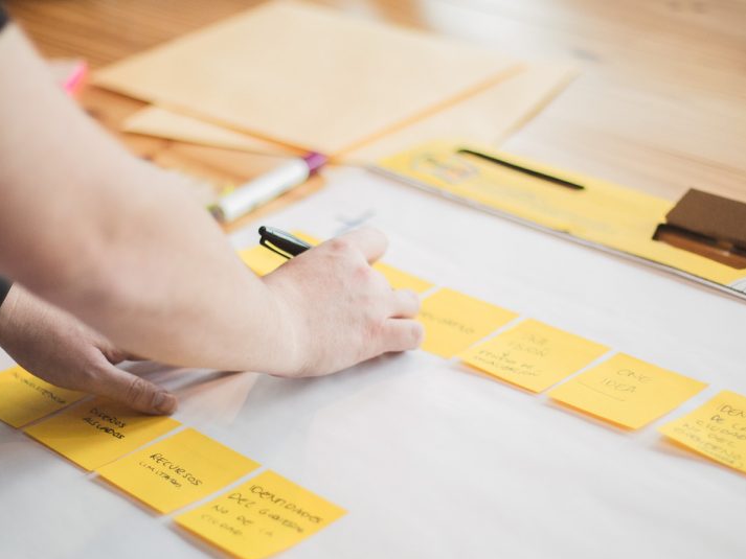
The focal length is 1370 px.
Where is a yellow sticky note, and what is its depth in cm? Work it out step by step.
Position in the image: (261, 516)
Edge pixels: (178, 522), (345, 510)
Size in pixels = sqrt((345 - 178)**2 + (522 - 510)**2) = 167 px
True size ~ 8.5 cm
Distance from the camera = focal length * true size / size in pixels = 1370 * 8.5 / 167 = 69.7 cm
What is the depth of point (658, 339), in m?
0.793
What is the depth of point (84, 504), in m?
0.712
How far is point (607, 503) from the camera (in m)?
0.680
